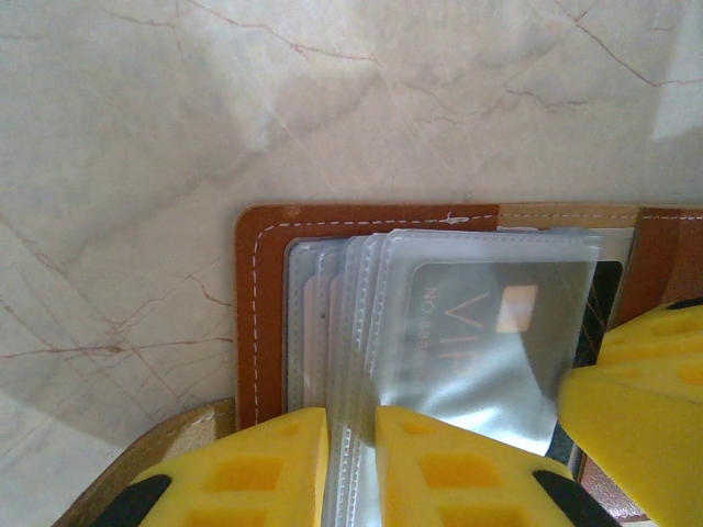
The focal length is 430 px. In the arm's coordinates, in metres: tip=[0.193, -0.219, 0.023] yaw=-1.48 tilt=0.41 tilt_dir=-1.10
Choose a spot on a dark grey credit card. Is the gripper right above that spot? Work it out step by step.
Dark grey credit card: at (484, 329)
Going straight down, the gripper lands at: (348, 428)
Error right in the image ≈ 0.030 m
Error up in the image ≈ 0.020 m
Image right, in the arm's axes = (cos(yaw), sin(yaw)) = (cos(-1.48), sin(-1.48)) = (0.091, -0.996)
Image up, in the arm's axes = (-sin(yaw), cos(yaw)) = (0.996, 0.091)
Move = error right × image right + error up × image up = 0.030 × (0.091, -0.996) + 0.020 × (0.996, 0.091) = (0.023, -0.028) m
Goal = tip + move = (0.193, -0.219) + (0.023, -0.028) = (0.216, -0.247) m
Distance to move = √(0.023² + (-0.028)²) = 0.036 m
Lined up (within 0.02 m)? 0.036 ≥ 0.02, so no
